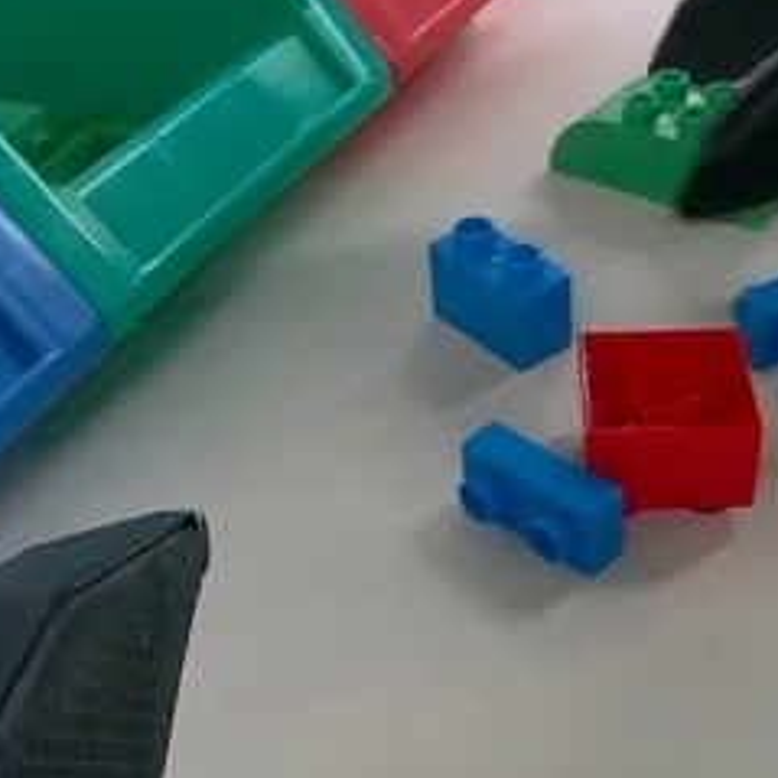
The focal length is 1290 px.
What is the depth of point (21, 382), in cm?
22.7
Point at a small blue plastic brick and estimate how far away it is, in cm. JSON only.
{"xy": [561, 509], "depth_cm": 22.5}
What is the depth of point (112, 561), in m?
0.083
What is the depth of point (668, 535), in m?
0.237
